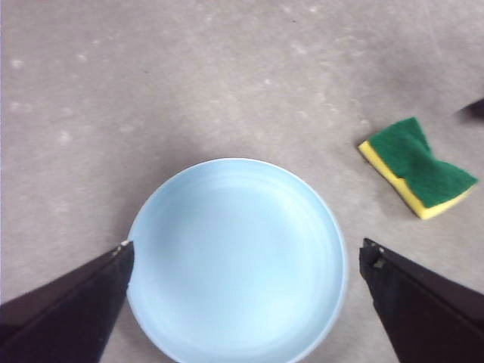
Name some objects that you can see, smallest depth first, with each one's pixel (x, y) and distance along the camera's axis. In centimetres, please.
1. light blue plate: [237, 260]; 33.8 cm
2. green and yellow sponge: [401, 152]; 37.1 cm

